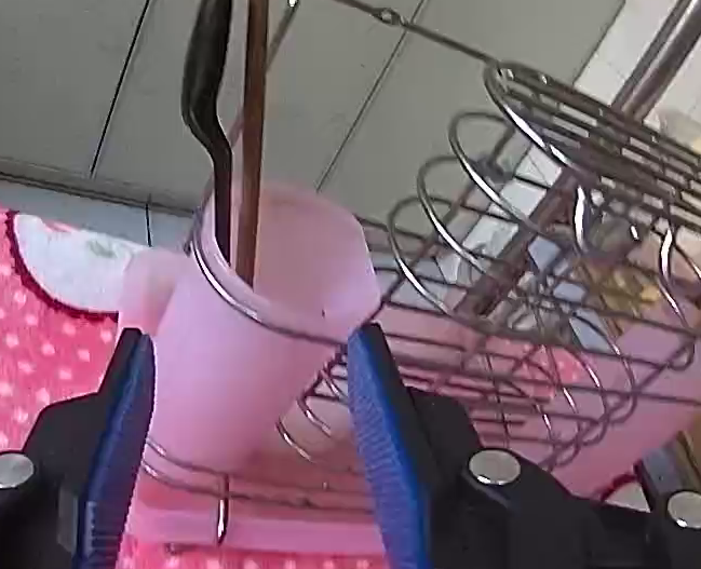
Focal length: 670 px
### Compute the depth of the point at 408,147 in camera coordinates. Measure in m.
1.179

### Determine whether the point at 501,32 is positioned at a distance of less than 0.5 metres from the camera.
No.

### Need depth of the point at 615,34 from the camera. Measure in m.
1.085

### What is the distance between the camera and the point at 85,519? Measure in m.
0.073

### For the log: distance between the point at 281,83 and the point at 501,32? Measure in m.
0.384

### How far would I have to move to get from the point at 77,135 to the point at 615,34 in a straight line? Measure in m.
0.958

